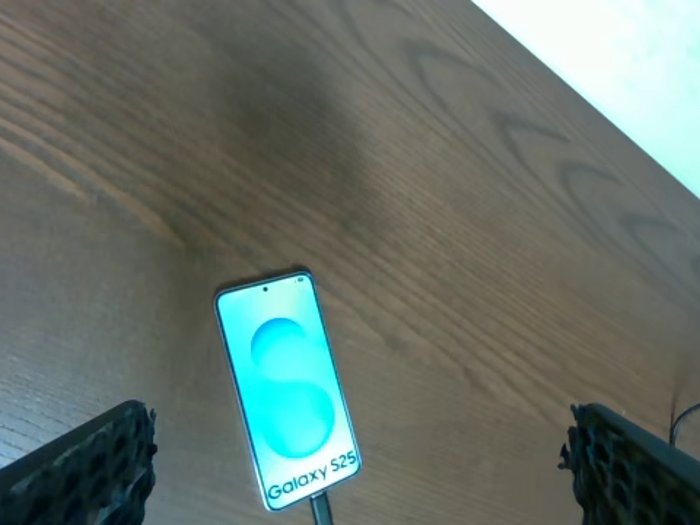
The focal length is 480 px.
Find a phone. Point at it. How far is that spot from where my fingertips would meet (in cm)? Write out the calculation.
Where the fingertips would meet: at (355, 431), depth ≈ 9.5 cm
Phone: at (289, 391), depth ≈ 31.5 cm
Ahead = object depth - fingertip depth = 31.5 - 9.5 = 22.0 cm
Right of the fingertips ≈ -4.6 cm
Down from the fingertips ≈ 5.1 cm
Total distance = √(ahead² + right² + down²) = √(22.0² + (-4.6)² + 5.1²) = 23.0 cm
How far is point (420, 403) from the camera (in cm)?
37.0
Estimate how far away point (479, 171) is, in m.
0.437
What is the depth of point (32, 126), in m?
0.278
